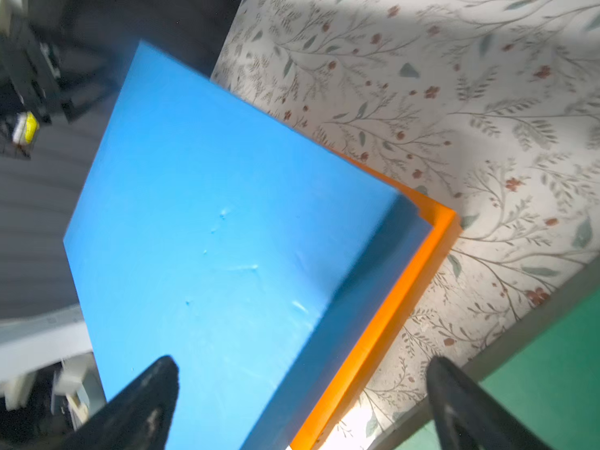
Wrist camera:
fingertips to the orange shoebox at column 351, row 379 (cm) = 16.5
